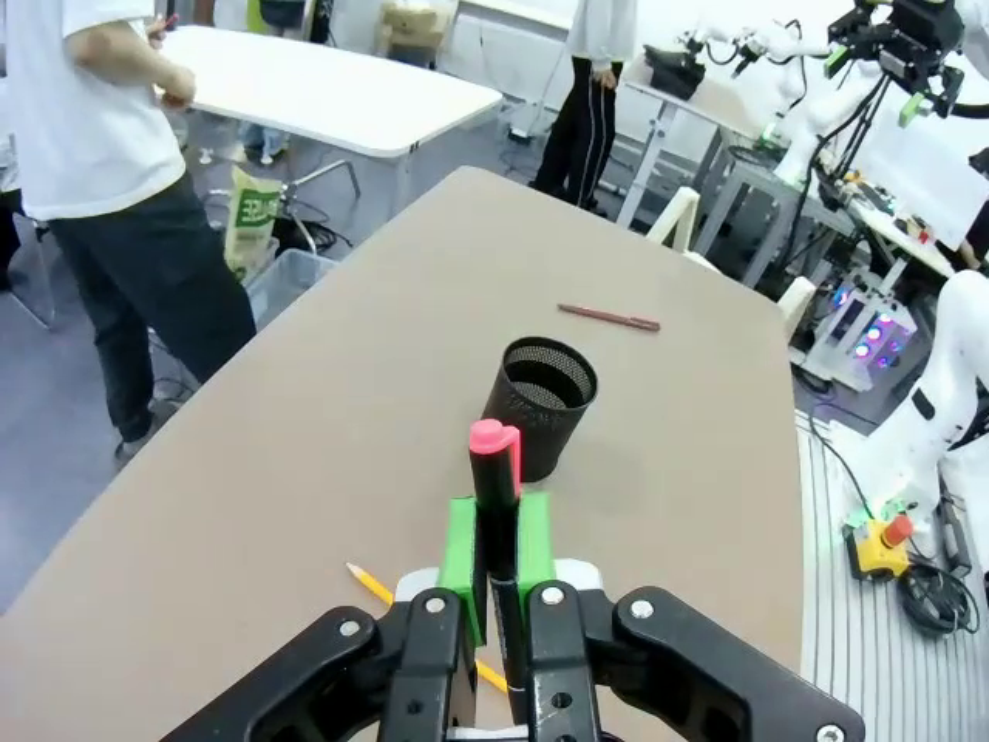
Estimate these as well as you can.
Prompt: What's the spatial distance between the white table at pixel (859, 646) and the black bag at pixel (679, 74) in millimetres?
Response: Roughly 2121 millimeters.

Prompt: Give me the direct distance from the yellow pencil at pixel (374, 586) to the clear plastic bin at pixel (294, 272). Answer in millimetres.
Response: Roughly 1760 millimeters.

